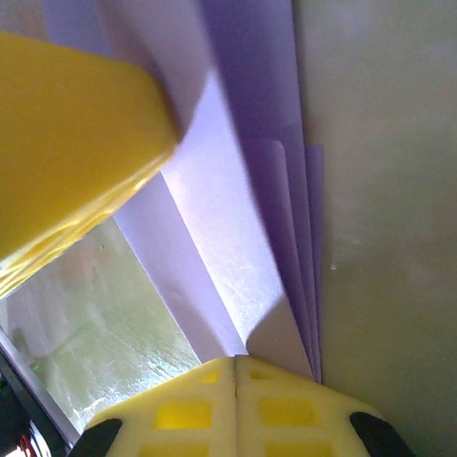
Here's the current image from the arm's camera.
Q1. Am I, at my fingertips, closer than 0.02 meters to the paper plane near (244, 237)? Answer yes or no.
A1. no

